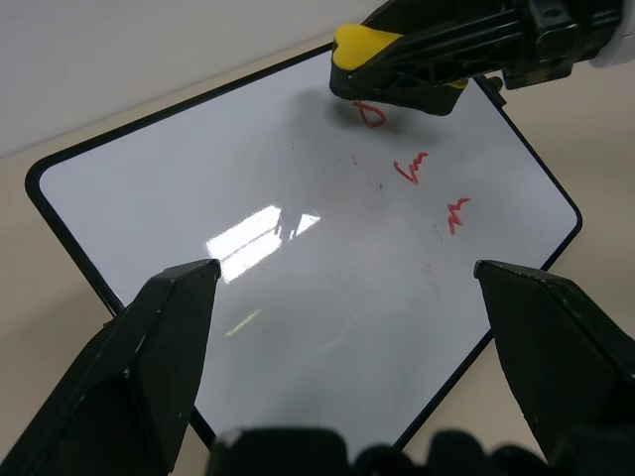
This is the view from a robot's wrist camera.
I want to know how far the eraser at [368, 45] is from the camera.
18.5 centimetres

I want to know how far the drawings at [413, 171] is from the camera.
23.7 centimetres

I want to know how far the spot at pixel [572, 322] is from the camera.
6.8 centimetres

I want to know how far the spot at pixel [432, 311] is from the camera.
20.9 centimetres

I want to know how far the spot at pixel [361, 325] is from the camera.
19.3 centimetres

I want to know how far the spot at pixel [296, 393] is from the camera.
17.1 centimetres

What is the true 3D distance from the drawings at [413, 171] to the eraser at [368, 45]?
8.0 centimetres

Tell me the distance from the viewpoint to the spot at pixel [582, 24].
14.6 centimetres

